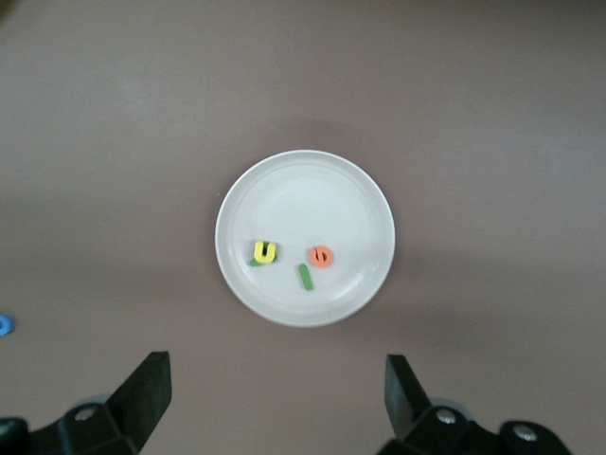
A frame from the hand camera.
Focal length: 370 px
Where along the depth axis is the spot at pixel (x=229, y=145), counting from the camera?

~413 millimeters

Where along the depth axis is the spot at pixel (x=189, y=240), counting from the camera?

~430 millimeters

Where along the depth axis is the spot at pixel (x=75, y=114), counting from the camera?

~407 millimeters

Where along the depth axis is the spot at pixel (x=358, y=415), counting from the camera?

~464 millimeters

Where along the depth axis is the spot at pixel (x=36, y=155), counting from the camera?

~414 millimeters

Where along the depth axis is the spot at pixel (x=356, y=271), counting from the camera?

~431 millimeters

